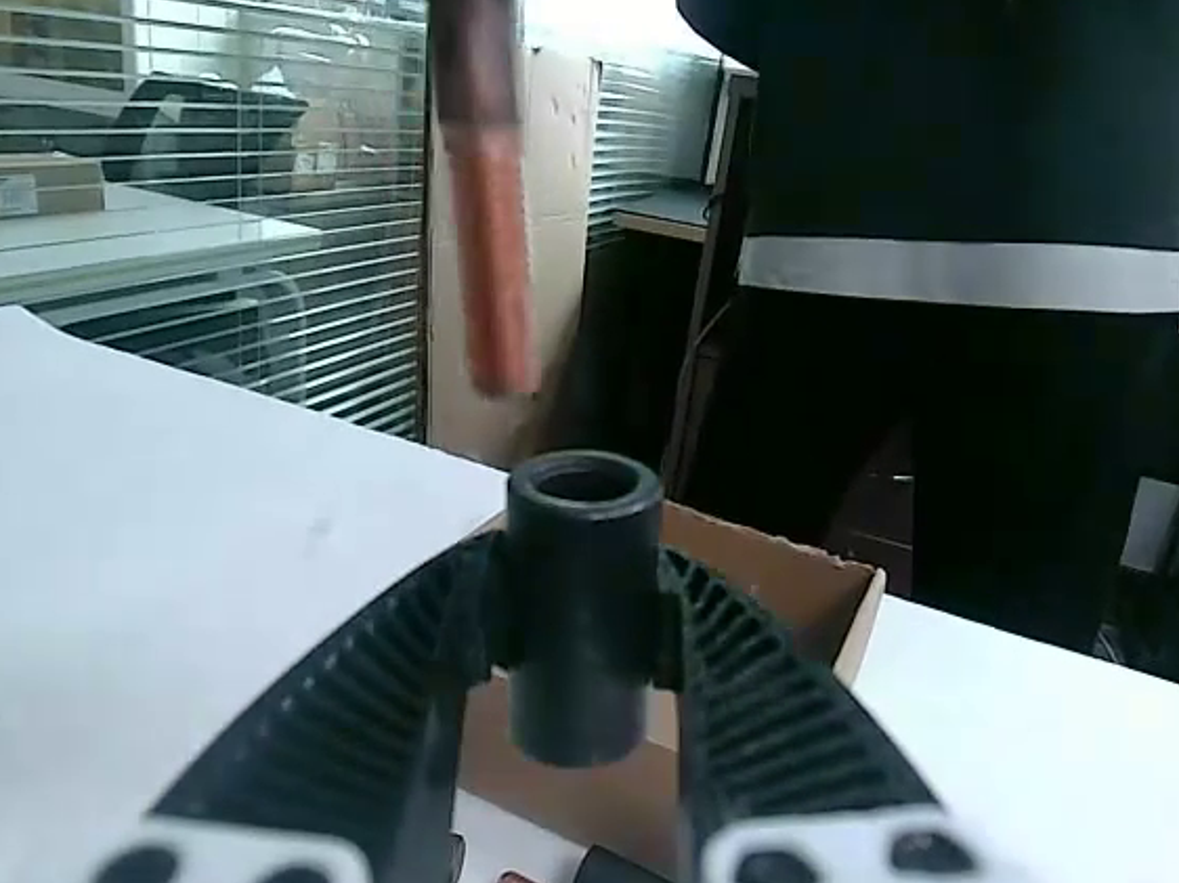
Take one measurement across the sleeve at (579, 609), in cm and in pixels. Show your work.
True size ≈ 4.5 cm
Edge pixels: (579, 451), (579, 766)
Size in the image = 766 - 451 = 315 px
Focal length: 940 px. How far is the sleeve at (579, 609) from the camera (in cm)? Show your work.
Depth = focal length × true size / size in the image = 940 × 4.5 / 315 = 13.4 cm
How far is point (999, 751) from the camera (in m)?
0.38
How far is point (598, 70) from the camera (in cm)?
135.6
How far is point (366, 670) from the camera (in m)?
0.10
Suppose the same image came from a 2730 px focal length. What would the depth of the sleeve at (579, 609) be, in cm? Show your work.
Depth = focal length × true size / size in the image = 2730 × 4.5 / 315 = 39.0 cm
